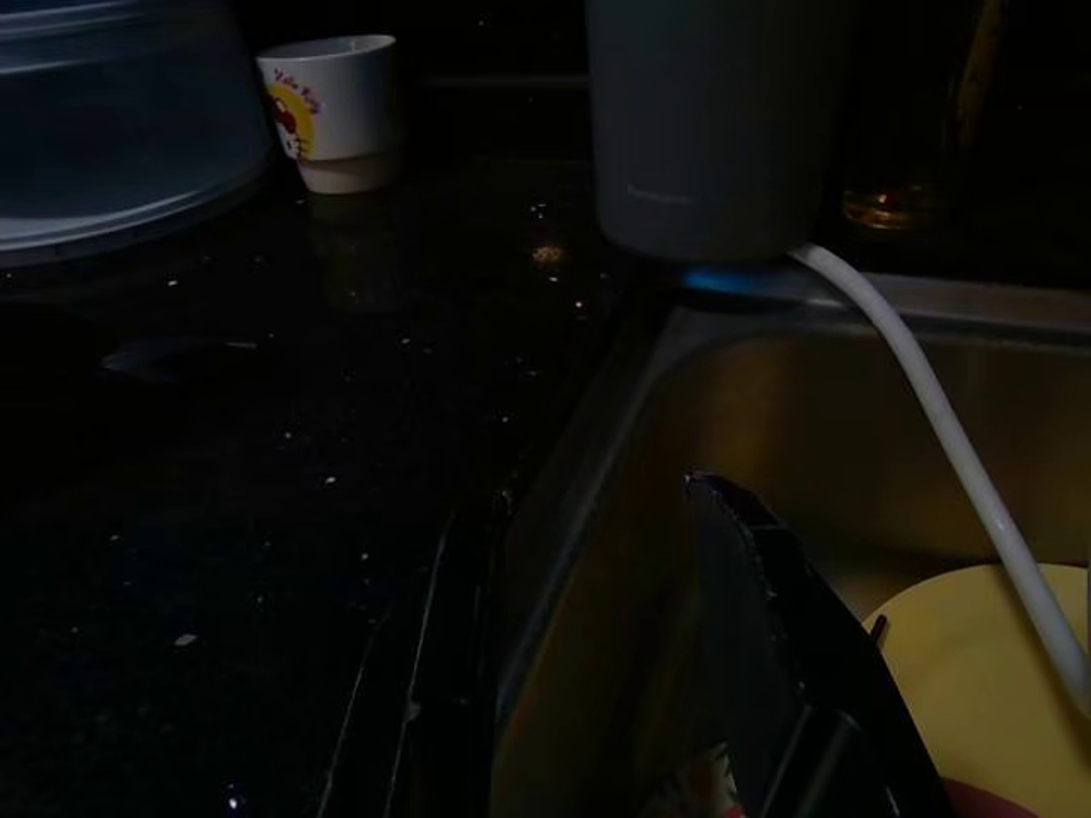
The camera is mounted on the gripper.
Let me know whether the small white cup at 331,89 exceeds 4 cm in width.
Yes.
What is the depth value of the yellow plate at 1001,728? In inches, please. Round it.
13 in.
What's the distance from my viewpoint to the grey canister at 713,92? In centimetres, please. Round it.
28 cm.
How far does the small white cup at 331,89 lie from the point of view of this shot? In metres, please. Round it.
0.41 m.
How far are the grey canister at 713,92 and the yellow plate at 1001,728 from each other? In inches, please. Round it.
13 in.
